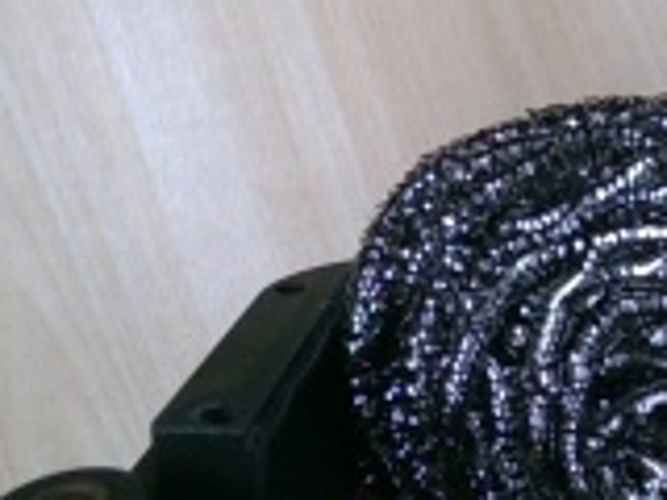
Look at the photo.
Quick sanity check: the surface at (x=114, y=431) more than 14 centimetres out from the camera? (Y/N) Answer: Y.
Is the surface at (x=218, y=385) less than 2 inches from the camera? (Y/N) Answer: N.
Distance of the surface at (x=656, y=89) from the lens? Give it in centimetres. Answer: Approximately 17.0 centimetres.
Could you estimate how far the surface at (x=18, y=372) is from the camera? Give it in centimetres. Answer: Approximately 20.3 centimetres.
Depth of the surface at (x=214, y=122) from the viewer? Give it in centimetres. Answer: Approximately 19.4 centimetres.
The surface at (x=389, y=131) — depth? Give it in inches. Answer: Approximately 7.3 inches.
